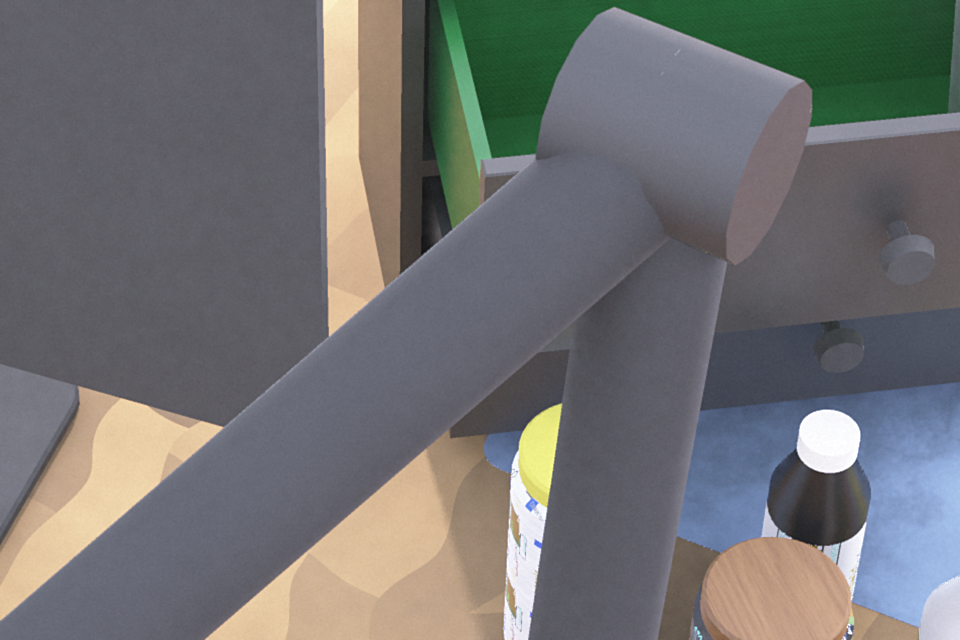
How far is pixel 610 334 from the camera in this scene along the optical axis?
3.640 ft

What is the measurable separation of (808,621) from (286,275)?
30.3 centimetres

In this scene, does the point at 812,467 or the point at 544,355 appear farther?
the point at 544,355

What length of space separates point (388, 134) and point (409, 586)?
24.7 centimetres

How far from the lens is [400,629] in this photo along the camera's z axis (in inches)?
63.04

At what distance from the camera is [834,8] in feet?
5.31

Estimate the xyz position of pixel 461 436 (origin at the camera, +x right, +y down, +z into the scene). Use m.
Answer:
(-0.010, 0.064, 1.674)

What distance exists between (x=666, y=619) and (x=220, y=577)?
58.6cm

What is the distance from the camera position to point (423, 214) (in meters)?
1.71

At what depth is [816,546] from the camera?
153.7 cm

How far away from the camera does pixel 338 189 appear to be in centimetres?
182.3

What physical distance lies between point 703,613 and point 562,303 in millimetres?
457

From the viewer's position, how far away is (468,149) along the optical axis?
4.884ft

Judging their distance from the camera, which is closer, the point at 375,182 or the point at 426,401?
the point at 426,401

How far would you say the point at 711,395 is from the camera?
5.524ft

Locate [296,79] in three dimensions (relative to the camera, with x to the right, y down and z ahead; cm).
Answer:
(-8.2, -10.7, 135.4)

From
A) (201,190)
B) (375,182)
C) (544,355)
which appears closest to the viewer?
(201,190)

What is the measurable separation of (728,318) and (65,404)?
1.288ft

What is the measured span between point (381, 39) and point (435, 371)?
615mm

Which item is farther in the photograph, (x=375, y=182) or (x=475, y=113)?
(x=375, y=182)

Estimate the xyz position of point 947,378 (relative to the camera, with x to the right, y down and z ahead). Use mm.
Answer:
(263, 33, 1707)

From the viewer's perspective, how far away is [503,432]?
167.7 cm

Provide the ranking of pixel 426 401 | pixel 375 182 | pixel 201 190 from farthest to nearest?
pixel 375 182 → pixel 201 190 → pixel 426 401
